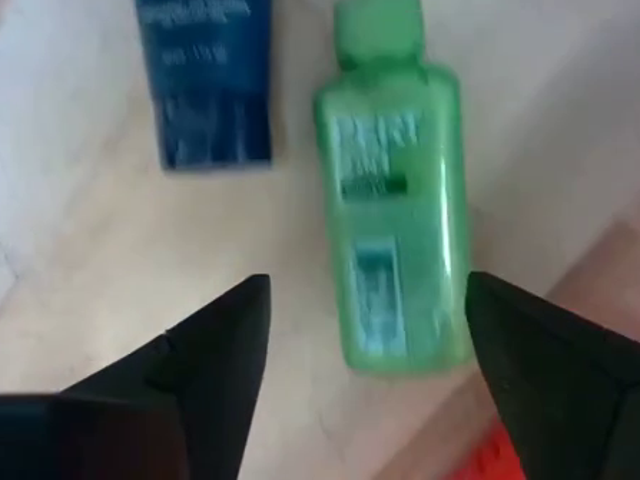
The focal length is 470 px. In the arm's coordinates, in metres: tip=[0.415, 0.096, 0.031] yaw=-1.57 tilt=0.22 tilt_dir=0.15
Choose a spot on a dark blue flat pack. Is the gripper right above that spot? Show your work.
Dark blue flat pack: pixel (201, 65)
Going straight down, the gripper lands at: (377, 290)
Gap right in the image ≈ -0.044 m
Gap up in the image ≈ 0.055 m
Image right, in the arm's axes = (cos(yaw), sin(yaw)) = (cos(-1.57), sin(-1.57)) = (0.001, -1.000)
Image up, in the arm's axes = (-sin(yaw), cos(yaw)) = (1.000, 0.001)
Move = gap right × image right + gap up × image up = -0.044 × (0.001, -1.000) + 0.055 × (1.000, 0.001) = (0.055, 0.044) m
Target = tip + move = (0.415, 0.096) + (0.055, 0.044) = (0.470, 0.140) m
Distance to move = √(0.055² + 0.044²) = 0.070 m
Lined up (within 0.02 m)? 0.070 ≥ 0.02, so no
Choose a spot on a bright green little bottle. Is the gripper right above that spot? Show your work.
Bright green little bottle: pixel (391, 179)
Going straight down, the gripper lands at: (377, 290)
Gap right in the image ≈ 0.003 m
Gap up in the image ≈ 0.028 m
Image right, in the arm's axes = (cos(yaw), sin(yaw)) = (cos(-1.57), sin(-1.57)) = (0.001, -1.000)
Image up, in the arm's axes = (-sin(yaw), cos(yaw)) = (1.000, 0.001)
Move = gap right × image right + gap up × image up = 0.003 × (0.001, -1.000) + 0.028 × (1.000, 0.001) = (0.028, -0.003) m
Target = tip + move = (0.415, 0.096) + (0.028, -0.003) = (0.443, 0.093) m
Distance to move = √(0.028² + (-0.003)²) = 0.028 m
Lined up (within 0.02 m)? 0.028 ≥ 0.02, so no
